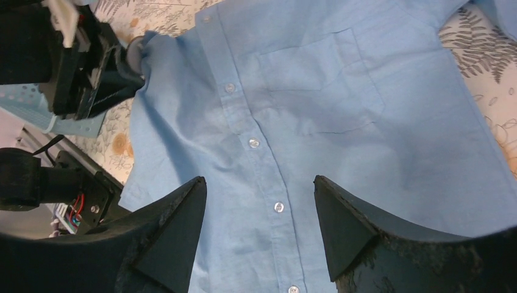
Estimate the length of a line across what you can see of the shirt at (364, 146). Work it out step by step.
Actual size ≈ 36.2 cm
Opposite edges: (133, 146), (497, 146)
Apparent size = 497 - 133 = 364 px
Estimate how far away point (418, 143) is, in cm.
25.2
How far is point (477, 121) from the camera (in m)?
0.235
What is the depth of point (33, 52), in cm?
18.7
